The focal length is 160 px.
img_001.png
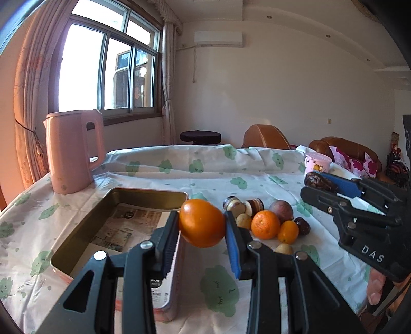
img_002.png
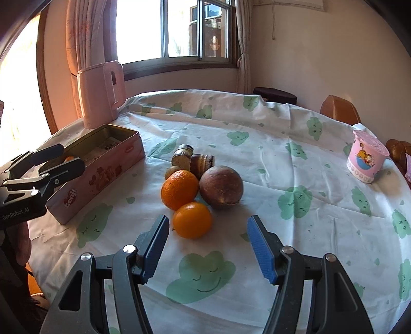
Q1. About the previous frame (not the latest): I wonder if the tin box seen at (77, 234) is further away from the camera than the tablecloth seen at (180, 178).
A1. no

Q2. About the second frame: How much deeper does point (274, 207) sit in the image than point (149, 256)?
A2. 108 mm

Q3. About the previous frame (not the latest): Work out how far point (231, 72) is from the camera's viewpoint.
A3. 2115 mm

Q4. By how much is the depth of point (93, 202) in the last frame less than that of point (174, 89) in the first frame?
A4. 2171 mm

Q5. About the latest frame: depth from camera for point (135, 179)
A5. 219 mm

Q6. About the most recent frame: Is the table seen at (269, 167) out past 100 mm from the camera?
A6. yes

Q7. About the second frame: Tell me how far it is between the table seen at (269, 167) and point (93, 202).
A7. 277 mm

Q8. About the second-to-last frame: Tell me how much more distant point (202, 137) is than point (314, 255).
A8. 1904 mm

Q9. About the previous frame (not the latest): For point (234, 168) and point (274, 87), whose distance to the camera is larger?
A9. point (274, 87)

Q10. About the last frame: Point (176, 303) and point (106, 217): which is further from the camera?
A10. point (106, 217)

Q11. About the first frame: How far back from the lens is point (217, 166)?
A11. 470 mm

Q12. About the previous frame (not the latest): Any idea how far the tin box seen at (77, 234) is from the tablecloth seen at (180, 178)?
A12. 297 mm

